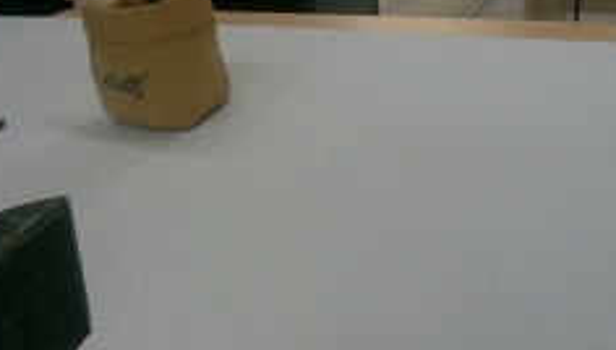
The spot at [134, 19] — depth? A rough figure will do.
Somewhere near 326mm.

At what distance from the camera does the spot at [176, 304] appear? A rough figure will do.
Its depth is about 225mm.

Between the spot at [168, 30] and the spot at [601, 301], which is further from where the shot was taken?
That's the spot at [168, 30].

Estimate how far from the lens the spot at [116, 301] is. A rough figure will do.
Roughly 231mm from the viewpoint.

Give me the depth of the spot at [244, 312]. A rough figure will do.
That's 214mm.

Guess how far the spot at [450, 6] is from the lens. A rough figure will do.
2738mm or so.

